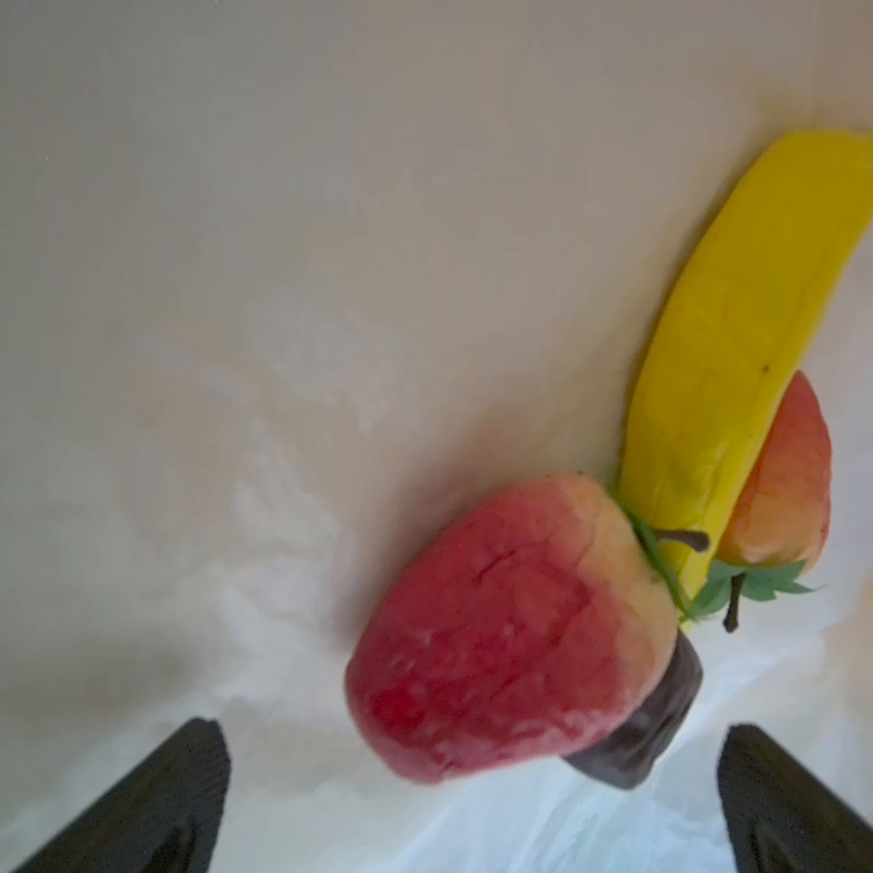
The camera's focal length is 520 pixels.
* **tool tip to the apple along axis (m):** 0.009
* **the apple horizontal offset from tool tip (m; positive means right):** 0.006
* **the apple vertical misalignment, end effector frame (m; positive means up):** 0.018
